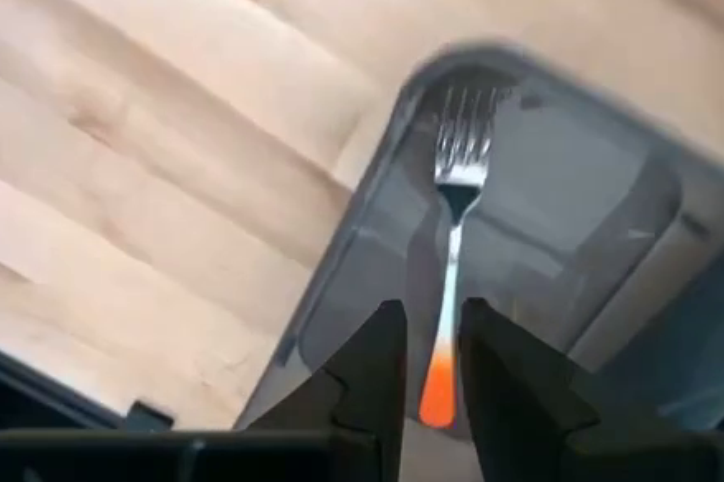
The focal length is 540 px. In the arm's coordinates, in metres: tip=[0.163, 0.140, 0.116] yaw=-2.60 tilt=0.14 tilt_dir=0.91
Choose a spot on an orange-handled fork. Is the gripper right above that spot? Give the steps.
Orange-handled fork: at (465, 126)
Going straight down, the gripper lands at: (452, 150)
Gap right in the image ≈ 0.005 m
Gap up in the image ≈ 0.010 m
Image right, in the arm's axes = (cos(yaw), sin(yaw)) = (cos(-2.60), sin(-2.60)) = (-0.857, -0.516)
Image up, in the arm's axes = (-sin(yaw), cos(yaw)) = (0.516, -0.857)
Move = gap right × image right + gap up × image up = 0.005 × (-0.857, -0.516) + 0.010 × (0.516, -0.857) = (0.001, -0.011) m
Goal = tip + move = (0.163, 0.140) + (0.001, -0.011) = (0.164, 0.129) m
Length of the move = √(0.001² + (-0.011)²) = 0.011 m
Lined up (within 0.02 m)? 0.011 < 0.02, so yes
